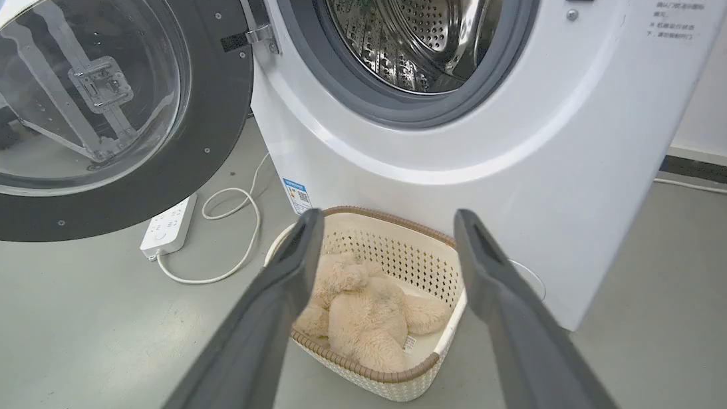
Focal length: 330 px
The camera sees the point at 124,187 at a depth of 46.1 cm.
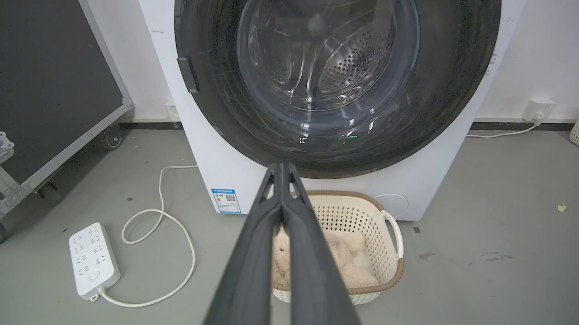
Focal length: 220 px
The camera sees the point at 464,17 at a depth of 29.6 cm.
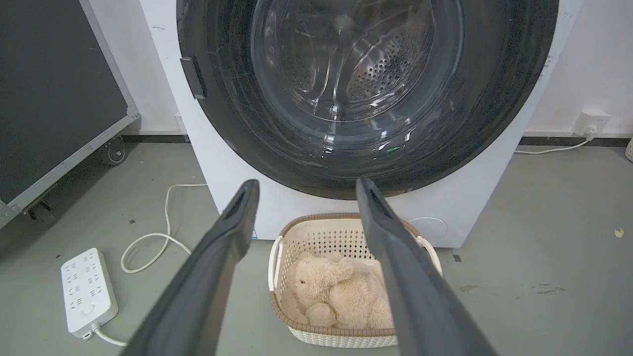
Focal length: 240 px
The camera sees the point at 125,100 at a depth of 102.1 cm.
